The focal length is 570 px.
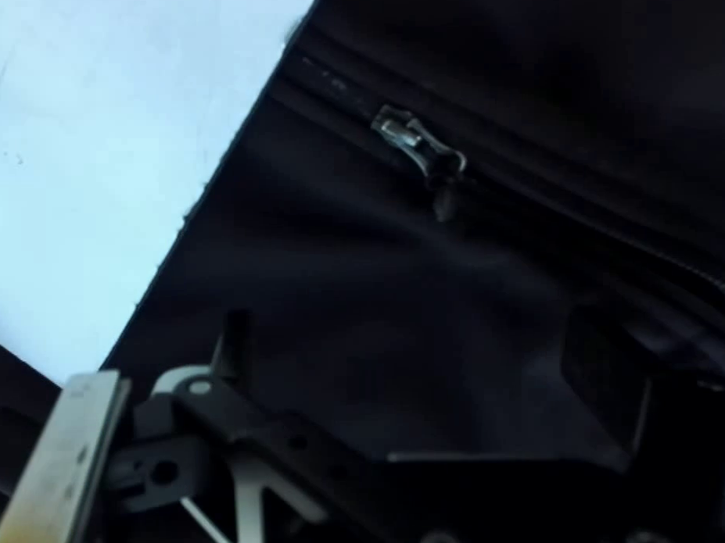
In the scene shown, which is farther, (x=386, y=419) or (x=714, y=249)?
(x=386, y=419)

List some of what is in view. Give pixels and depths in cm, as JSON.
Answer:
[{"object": "glossy metal zip slider", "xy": [410, 136], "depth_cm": 16.4}, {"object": "jacket", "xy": [371, 276], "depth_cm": 18.3}]

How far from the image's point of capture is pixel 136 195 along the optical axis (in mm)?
174

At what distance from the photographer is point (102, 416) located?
0.098 metres

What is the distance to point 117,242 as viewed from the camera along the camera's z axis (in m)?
0.180

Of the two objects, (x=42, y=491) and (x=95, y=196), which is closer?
(x=42, y=491)

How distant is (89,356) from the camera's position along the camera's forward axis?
197 millimetres

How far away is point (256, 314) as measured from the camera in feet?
0.628

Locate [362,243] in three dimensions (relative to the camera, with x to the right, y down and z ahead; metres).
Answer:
(0.000, -0.009, 0.179)

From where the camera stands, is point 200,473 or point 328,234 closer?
point 200,473

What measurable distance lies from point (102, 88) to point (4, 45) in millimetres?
33

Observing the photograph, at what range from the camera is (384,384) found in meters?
0.196

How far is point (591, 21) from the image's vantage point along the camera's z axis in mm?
150

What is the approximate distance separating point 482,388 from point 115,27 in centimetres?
15.7

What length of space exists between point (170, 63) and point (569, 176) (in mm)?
116

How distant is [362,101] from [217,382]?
0.298 feet

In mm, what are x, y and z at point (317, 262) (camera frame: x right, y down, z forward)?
(-15, -3, 182)

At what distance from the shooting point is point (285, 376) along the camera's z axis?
198 millimetres
